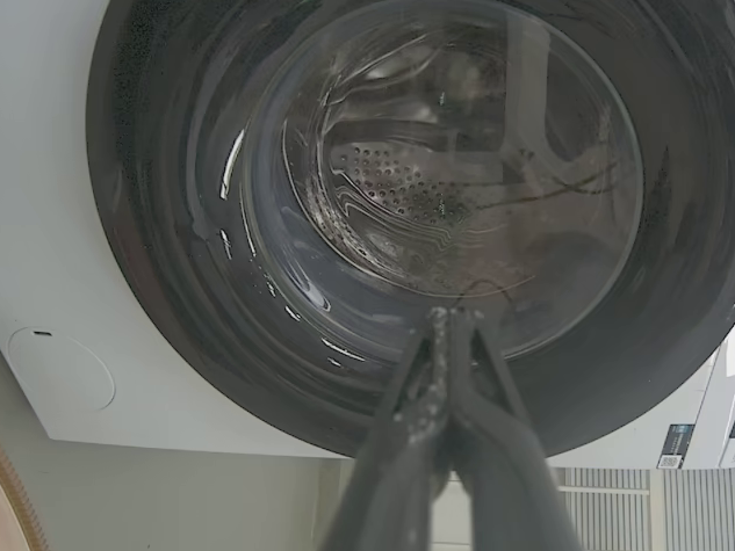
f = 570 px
> is point (507, 13) closer than 830 mm to the camera
yes
> is point (394, 123) closer than 380 mm to the camera
no
> is point (725, 182) closer than 200 mm to the camera
no
> is point (28, 53) closer than 1000 mm to the camera
yes
> is point (235, 11) closer than 310 mm to the camera
no
> is point (600, 353) closer than 300 mm to the camera
no
> If you stretched a string from point (28, 53) straight to point (394, 123), how long would it be?
about 284 mm
